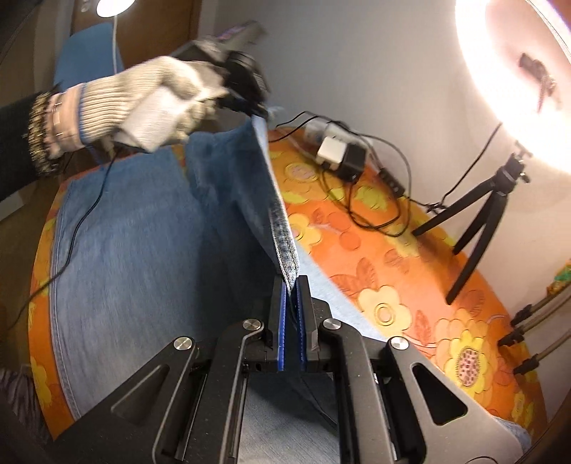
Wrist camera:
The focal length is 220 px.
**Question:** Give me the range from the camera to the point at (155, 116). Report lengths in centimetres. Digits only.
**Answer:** 13.4

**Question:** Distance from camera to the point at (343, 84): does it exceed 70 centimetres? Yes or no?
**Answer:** no

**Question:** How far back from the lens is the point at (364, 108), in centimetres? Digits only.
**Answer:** 34.1

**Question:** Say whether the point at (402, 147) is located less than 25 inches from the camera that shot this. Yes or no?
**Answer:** yes

